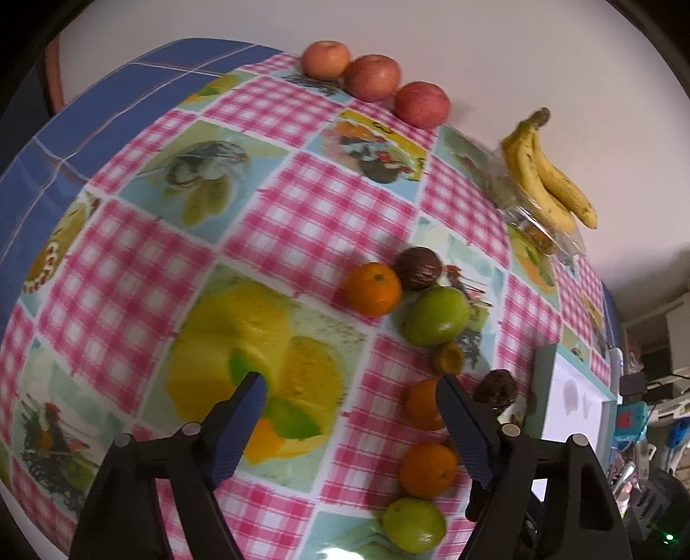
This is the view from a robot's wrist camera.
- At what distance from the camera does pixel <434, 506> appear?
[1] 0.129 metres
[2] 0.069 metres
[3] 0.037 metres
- [1] 0.129 metres
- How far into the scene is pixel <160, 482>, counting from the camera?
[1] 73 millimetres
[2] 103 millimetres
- [2] 103 millimetres
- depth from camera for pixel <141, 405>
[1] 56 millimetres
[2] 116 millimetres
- [2] 116 millimetres
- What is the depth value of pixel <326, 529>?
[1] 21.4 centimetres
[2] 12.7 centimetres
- [2] 12.7 centimetres
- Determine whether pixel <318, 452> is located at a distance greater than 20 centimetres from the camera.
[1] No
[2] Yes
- [1] No
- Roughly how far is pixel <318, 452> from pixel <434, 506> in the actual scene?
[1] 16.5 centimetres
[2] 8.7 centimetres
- [2] 8.7 centimetres
